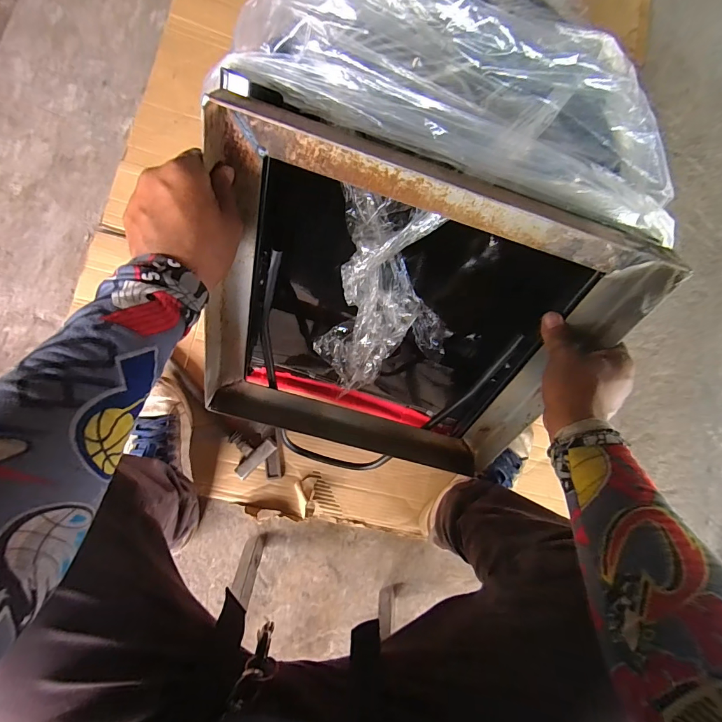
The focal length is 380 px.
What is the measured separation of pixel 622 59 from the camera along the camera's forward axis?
0.47 meters

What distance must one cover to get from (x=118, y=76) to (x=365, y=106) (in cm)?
72.3

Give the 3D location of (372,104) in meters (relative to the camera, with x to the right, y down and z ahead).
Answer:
(0.010, -0.223, 0.327)

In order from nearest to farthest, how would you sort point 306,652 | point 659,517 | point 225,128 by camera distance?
point 659,517
point 225,128
point 306,652

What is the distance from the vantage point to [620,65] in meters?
0.48

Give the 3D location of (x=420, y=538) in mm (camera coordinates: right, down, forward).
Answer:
(113, 336, 714)

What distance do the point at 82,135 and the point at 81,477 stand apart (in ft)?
2.67

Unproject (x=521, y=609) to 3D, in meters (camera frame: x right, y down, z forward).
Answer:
(0.130, 0.202, 0.306)

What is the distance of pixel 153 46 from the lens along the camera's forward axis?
768mm

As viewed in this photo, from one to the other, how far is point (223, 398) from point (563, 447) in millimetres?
418

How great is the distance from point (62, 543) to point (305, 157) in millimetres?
308

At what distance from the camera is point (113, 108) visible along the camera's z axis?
0.73 meters

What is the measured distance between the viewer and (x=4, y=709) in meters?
0.22

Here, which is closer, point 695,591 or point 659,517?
point 695,591

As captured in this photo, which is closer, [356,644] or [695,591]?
[695,591]

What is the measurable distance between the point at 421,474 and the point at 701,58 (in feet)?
4.32

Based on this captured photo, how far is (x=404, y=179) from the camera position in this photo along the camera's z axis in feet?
1.04

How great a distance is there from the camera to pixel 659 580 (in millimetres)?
219

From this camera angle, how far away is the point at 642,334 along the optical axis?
0.82 m

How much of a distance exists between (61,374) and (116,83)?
83.3 centimetres

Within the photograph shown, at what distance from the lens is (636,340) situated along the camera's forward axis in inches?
32.17

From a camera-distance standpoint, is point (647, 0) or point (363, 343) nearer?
point (363, 343)

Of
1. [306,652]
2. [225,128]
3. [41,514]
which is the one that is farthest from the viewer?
[306,652]
